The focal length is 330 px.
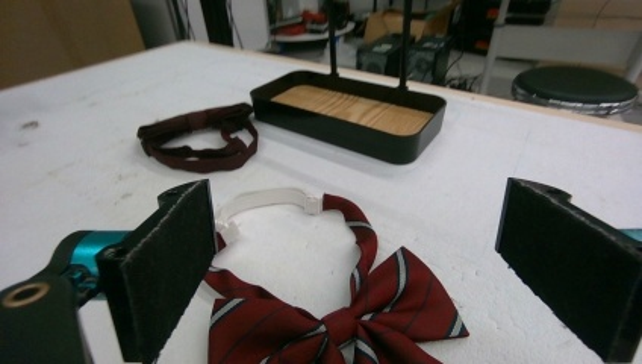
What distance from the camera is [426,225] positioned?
9.18 inches

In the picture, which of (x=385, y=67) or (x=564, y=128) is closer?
(x=564, y=128)

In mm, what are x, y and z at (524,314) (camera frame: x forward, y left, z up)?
(176, -110, -71)

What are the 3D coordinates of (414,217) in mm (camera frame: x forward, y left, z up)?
(239, -69, -25)

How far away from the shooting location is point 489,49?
62.03 inches

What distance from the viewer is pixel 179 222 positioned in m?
0.079

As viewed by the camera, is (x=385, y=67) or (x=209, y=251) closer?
(x=209, y=251)

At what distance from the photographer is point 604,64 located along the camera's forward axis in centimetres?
148.1

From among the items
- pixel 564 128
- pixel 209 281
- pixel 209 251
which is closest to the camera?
pixel 209 251

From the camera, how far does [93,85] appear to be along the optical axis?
504 mm

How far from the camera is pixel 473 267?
20.2 centimetres

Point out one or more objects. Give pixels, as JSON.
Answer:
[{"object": "striped red bow tie", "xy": [341, 317]}]

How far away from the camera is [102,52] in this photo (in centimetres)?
171.9

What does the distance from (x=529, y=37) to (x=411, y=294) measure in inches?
70.85

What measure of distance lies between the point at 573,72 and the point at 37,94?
4.431 ft

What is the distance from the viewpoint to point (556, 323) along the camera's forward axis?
0.560ft

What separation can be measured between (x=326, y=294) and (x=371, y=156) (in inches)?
5.80

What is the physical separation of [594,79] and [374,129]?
1064 millimetres
